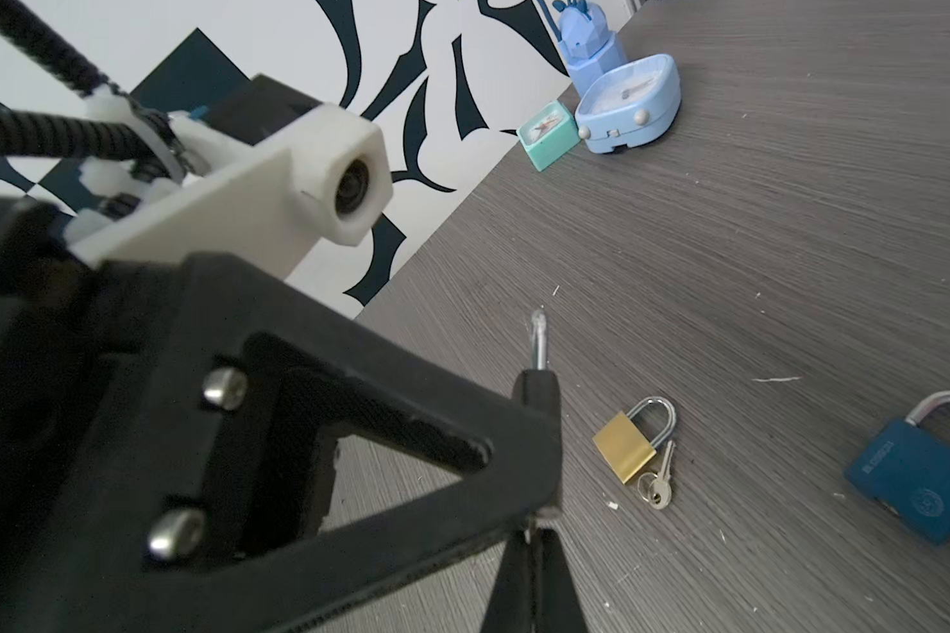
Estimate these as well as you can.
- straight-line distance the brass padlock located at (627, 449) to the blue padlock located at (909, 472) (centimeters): 13.1
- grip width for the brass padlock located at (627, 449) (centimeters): 3.1
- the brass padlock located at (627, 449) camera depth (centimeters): 26.1
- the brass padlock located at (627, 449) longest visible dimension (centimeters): 5.3
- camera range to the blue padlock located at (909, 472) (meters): 0.184
